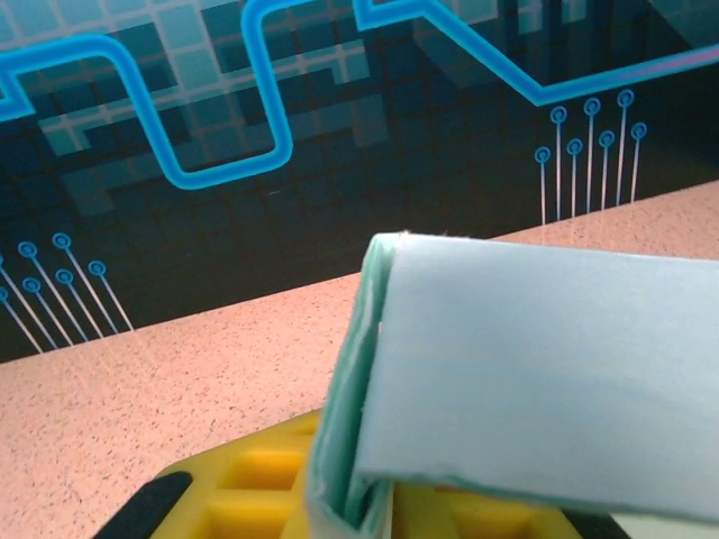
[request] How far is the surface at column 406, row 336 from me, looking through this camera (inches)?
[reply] Somewhere near 2.4 inches.
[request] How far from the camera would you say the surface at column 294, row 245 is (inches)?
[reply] About 19.3 inches from the camera.
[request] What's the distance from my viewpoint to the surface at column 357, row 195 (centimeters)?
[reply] Looks like 47.2 centimeters.
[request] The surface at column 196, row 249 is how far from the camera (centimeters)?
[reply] That's 47.8 centimeters.
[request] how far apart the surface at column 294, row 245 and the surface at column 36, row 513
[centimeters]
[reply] My estimate is 31.4 centimeters.
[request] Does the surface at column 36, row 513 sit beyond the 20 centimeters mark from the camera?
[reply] yes
